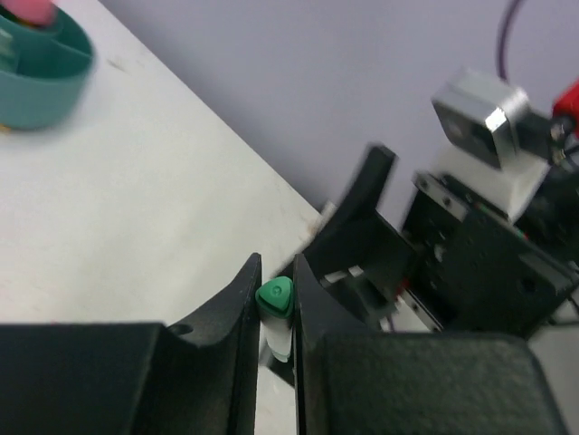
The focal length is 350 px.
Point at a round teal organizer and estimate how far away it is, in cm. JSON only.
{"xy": [45, 62], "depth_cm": 39.8}
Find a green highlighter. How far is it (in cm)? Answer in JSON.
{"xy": [274, 296], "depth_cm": 12.5}
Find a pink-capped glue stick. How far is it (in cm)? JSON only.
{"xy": [33, 17], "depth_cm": 34.9}
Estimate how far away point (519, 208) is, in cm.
19.4
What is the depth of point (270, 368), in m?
0.461
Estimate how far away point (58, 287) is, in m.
0.354
